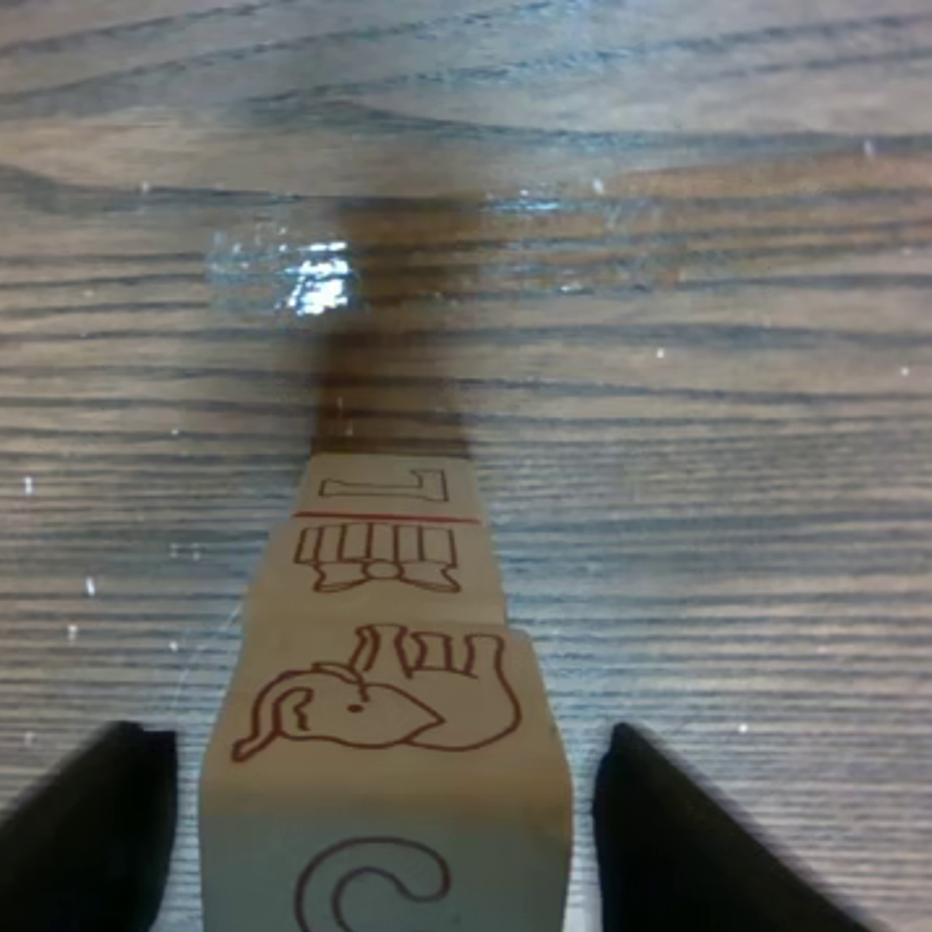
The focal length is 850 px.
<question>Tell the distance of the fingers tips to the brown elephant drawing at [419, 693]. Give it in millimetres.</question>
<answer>18</answer>
